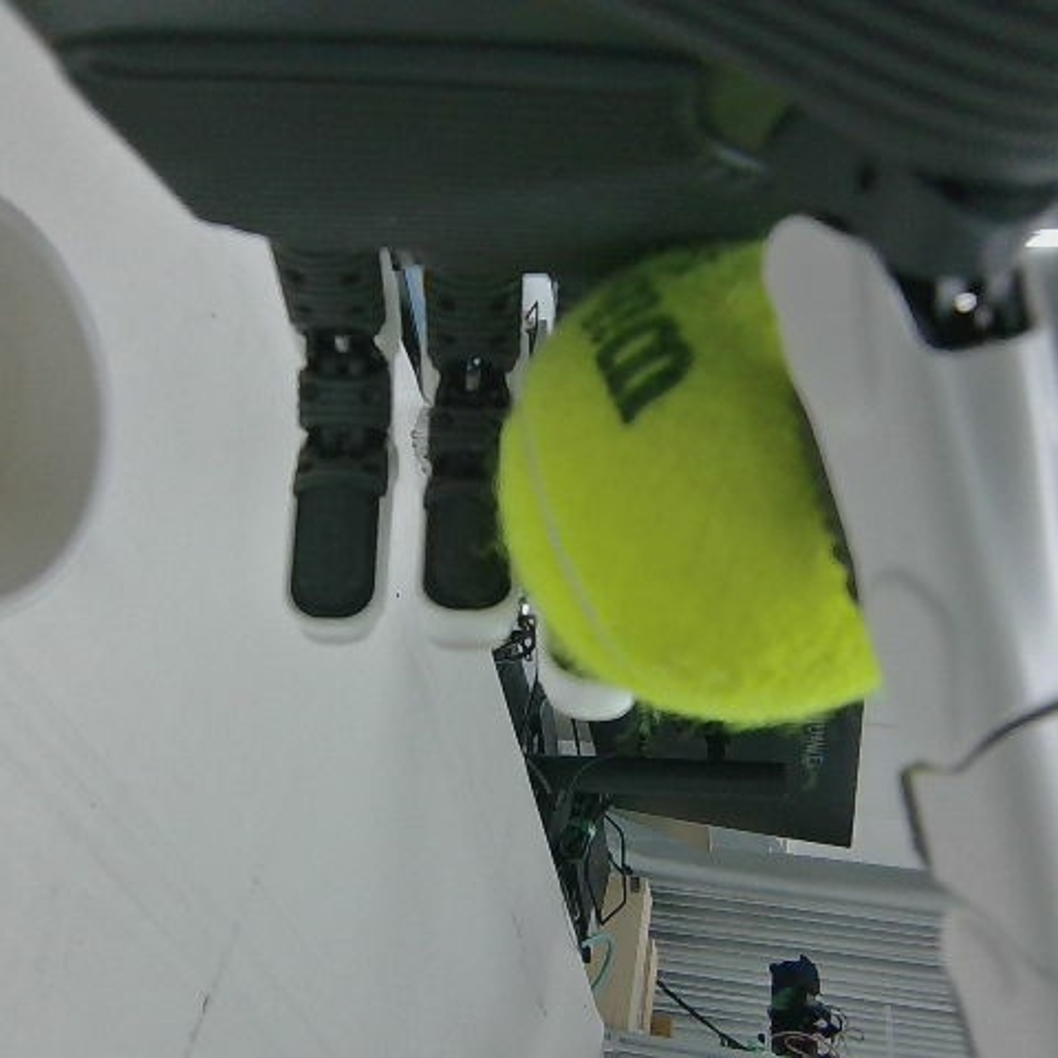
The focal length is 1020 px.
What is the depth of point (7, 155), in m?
0.34
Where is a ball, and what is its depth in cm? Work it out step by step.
Pixel: (668, 519)
Edges: (603, 287), (724, 722)
Apparent span = sqrt((724 - 603)**2 + (722 - 287)**2) = 452 px
Real span ~ 4.8 cm
Depth = focal length * real span / apparent span = 1020 * 4.8 / 452 = 10.8 cm
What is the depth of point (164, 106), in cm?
8.2
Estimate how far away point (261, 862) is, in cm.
52.7
